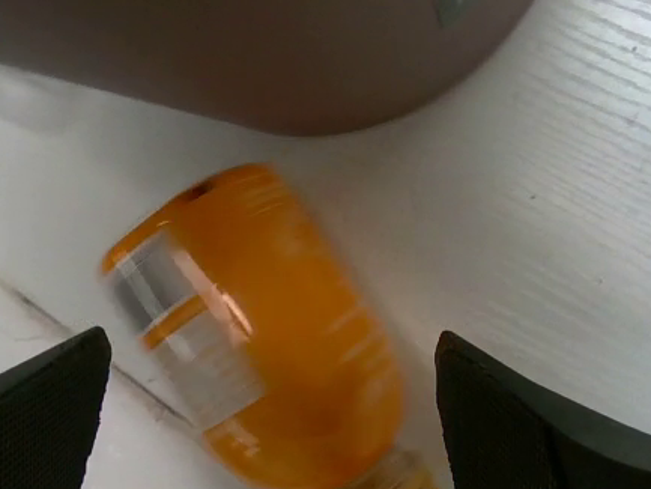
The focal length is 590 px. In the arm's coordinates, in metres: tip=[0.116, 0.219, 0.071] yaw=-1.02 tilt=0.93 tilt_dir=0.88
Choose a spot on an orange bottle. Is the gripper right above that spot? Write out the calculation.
Orange bottle: pixel (229, 285)
Where the gripper would land: (270, 345)
Gap right in the image ≈ -0.008 m
Gap up in the image ≈ 0.016 m
Image right, in the arm's axes = (cos(yaw), sin(yaw)) = (cos(-1.02), sin(-1.02)) = (0.523, -0.852)
Image up, in the arm's axes = (-sin(yaw), cos(yaw)) = (0.852, 0.523)
Move = gap right * image right + gap up * image up = -0.008 * (0.523, -0.852) + 0.016 * (0.852, 0.523) = (0.009, 0.015) m
New position = tip + move = (0.116, 0.219) + (0.009, 0.015) = (0.125, 0.234) m
Length of the move = sqrt(0.009^2 + 0.015^2) = 0.017 m
Lined up (within 0.02 m)? 0.017 < 0.02, so yes
